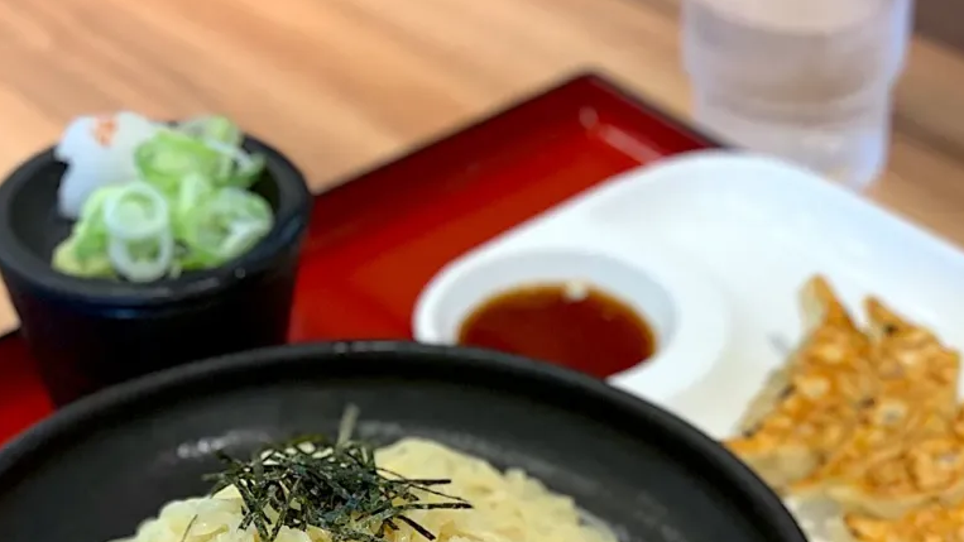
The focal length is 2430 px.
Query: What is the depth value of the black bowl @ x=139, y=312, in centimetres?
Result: 65.7 cm.
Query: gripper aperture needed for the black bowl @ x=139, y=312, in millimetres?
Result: 79 mm.
